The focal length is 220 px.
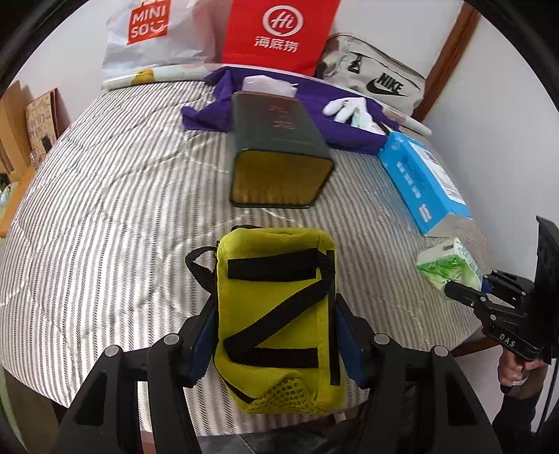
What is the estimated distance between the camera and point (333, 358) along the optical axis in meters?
0.092

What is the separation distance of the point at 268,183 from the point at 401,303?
0.167 m

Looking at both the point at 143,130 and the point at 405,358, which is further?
the point at 143,130

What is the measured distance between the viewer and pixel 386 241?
8.34 inches

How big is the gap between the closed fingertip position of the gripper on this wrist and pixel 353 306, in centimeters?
7.6

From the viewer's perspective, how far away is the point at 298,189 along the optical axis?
179 mm

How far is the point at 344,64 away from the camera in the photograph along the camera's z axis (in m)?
0.381

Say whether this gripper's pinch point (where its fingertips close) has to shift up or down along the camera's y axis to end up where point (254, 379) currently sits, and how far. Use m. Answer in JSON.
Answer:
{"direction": "down", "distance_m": 0.028}

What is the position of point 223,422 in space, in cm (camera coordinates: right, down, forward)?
(-3.4, 11.8, 10.0)

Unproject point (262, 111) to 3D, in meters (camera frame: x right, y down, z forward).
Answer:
(-0.012, -0.117, 0.167)

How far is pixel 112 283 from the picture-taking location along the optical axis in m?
0.125

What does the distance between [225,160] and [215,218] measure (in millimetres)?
78

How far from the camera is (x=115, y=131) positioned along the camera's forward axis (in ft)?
0.672

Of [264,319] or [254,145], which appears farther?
[254,145]

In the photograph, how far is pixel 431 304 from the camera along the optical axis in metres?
0.188

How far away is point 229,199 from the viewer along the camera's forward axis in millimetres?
180

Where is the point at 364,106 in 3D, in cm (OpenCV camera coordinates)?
(15.8, -24.4, 30.6)

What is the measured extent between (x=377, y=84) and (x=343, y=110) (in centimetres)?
25.7

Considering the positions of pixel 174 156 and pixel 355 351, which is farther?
pixel 174 156

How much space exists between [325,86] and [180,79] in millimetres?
301

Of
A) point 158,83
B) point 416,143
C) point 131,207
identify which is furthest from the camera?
point 158,83

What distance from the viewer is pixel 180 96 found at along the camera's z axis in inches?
10.87

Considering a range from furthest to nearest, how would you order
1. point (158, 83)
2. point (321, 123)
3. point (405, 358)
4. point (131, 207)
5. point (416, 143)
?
point (158, 83), point (416, 143), point (321, 123), point (131, 207), point (405, 358)

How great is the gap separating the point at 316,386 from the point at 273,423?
0.061 m

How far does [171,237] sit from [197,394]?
0.386 ft

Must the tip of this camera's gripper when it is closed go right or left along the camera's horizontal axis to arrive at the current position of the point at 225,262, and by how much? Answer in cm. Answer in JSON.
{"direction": "left", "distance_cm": 2.7}

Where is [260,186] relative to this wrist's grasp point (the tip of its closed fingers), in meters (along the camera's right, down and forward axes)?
(-0.012, -0.079, 0.037)
